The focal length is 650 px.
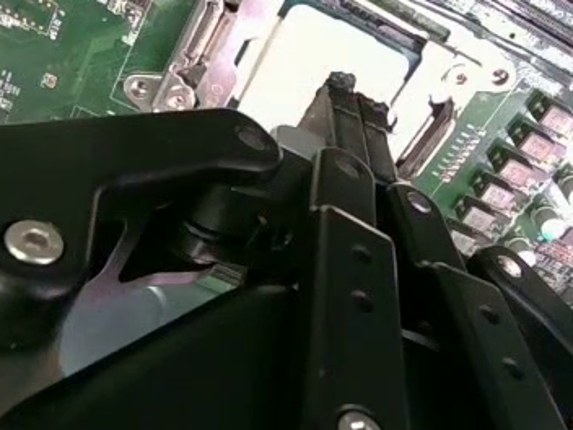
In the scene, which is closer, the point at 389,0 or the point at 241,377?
the point at 241,377

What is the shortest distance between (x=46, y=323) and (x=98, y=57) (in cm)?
13.6

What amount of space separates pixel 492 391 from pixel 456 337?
11 millimetres

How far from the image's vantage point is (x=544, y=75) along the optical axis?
19.0 cm

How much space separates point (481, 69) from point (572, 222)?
0.069 m

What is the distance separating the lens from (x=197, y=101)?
0.193 meters

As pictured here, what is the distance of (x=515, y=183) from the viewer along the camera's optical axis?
208mm

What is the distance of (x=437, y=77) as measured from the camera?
18.5 cm

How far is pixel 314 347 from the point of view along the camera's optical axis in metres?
0.072

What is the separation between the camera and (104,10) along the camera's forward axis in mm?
183

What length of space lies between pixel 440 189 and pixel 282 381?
0.152 meters

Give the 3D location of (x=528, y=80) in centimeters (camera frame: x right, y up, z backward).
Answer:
(7.3, 4.0, -19.1)

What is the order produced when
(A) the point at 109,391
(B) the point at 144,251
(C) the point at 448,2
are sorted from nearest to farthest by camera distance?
(A) the point at 109,391
(B) the point at 144,251
(C) the point at 448,2

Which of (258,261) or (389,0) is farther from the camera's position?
(389,0)

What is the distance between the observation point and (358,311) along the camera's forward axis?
81mm

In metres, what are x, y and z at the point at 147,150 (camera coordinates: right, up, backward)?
(-0.020, 0.010, -0.095)

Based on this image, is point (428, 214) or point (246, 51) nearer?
point (428, 214)

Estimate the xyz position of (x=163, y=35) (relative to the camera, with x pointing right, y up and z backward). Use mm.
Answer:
(-36, 53, -187)

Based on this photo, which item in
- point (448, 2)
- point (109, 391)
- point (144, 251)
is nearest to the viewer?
point (109, 391)

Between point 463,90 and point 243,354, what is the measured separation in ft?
0.452

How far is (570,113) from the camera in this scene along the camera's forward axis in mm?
192

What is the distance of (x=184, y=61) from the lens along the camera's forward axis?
0.184m

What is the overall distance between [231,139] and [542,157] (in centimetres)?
12.7
